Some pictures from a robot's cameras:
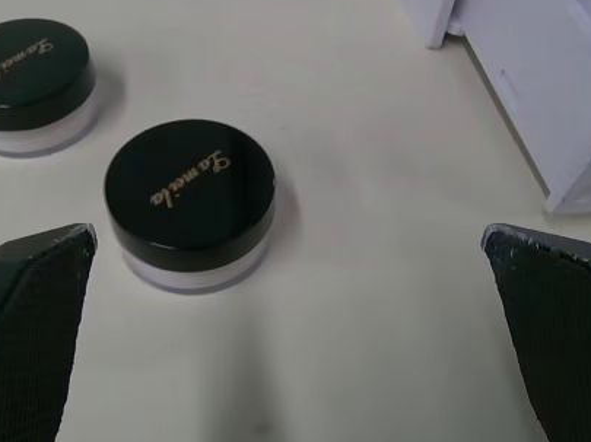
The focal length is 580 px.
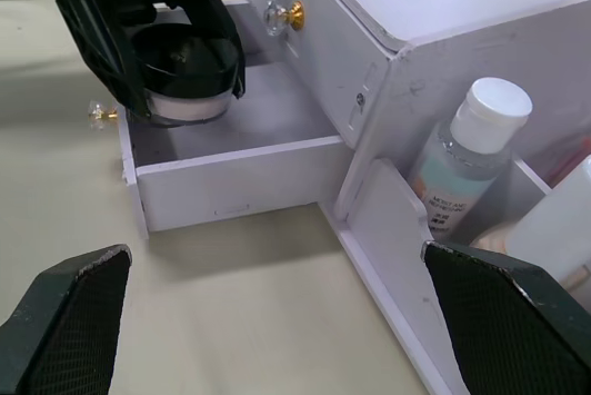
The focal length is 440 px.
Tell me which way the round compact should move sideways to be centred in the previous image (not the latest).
Right
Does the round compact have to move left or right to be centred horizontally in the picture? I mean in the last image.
Right
